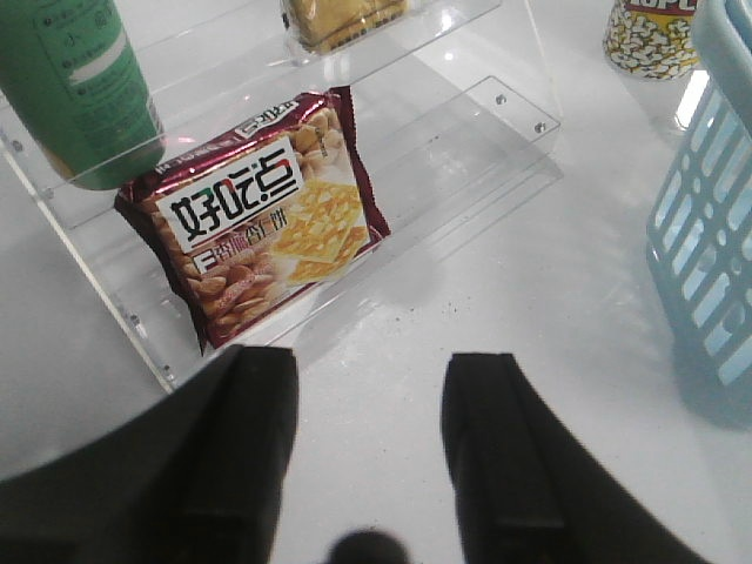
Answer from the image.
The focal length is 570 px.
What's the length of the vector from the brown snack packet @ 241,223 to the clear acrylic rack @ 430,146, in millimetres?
218
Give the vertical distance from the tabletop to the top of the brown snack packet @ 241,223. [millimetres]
127
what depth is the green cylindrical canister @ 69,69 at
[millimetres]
266
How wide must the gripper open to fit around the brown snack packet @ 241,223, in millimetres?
133
